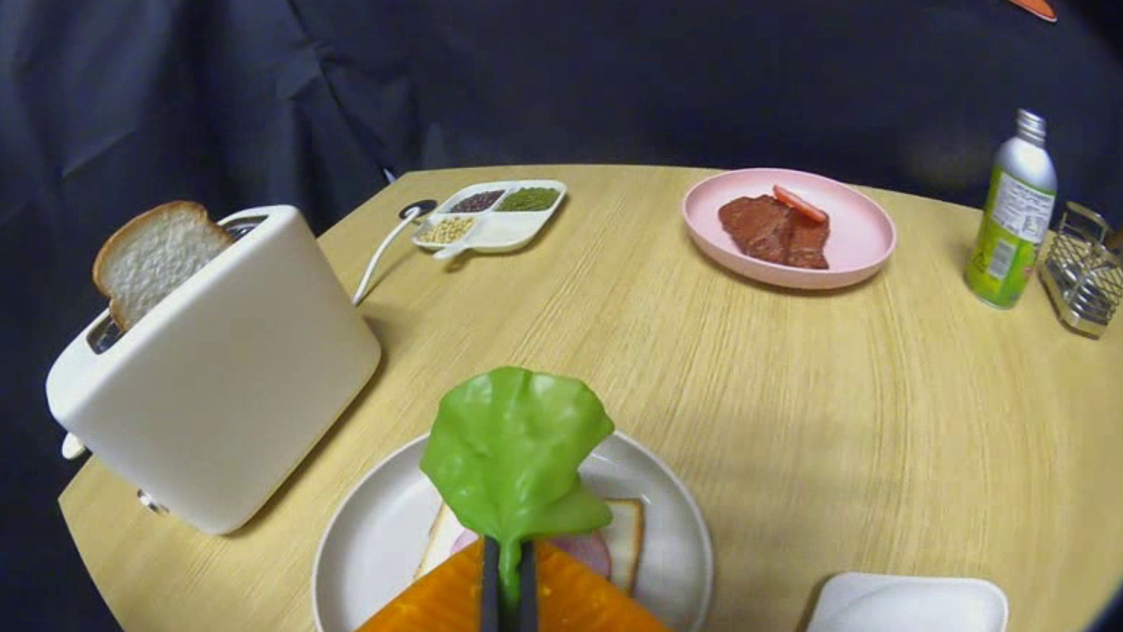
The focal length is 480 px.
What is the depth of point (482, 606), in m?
0.100
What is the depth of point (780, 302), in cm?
32.4
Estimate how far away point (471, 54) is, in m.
0.673
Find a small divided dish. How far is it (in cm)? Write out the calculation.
Location: (492, 216)
Edge pixels: (413, 233), (562, 203)
Size in the image = √((562 − 413)² + (233 − 203)²) = 152 px
Actual size ≈ 17.2 cm
Distance from the camera = focal length × actual size ÷ size in the image = 480 × 17.2 ÷ 152 = 54.3 cm
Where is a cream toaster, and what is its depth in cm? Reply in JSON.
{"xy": [222, 367], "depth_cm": 24.1}
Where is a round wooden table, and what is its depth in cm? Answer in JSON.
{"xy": [878, 416], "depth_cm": 22.9}
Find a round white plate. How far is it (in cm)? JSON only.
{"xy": [365, 534], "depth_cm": 23.3}
